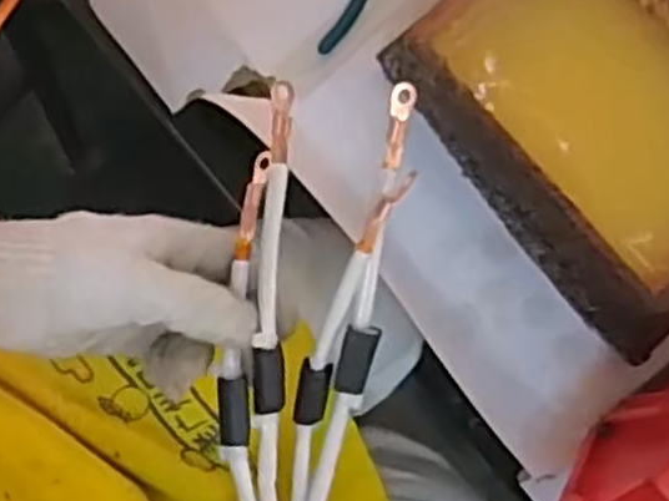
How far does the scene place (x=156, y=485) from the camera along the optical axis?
1.770ft

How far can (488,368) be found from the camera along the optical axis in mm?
549

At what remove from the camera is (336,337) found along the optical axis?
43.5cm

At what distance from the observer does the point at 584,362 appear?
557 mm

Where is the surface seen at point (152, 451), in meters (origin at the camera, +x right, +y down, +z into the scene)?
(-0.104, 0.116, 0.537)

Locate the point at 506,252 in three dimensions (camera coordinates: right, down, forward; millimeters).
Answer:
(98, 2, 572)

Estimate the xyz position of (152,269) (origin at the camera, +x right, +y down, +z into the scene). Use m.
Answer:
(-0.079, 0.008, 0.408)

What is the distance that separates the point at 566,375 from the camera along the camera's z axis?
553 mm

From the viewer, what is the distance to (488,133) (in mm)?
535

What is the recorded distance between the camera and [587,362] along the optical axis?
557 millimetres

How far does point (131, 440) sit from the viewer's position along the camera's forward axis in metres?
0.531

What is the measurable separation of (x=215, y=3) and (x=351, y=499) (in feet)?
1.037

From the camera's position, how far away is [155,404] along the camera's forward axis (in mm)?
550
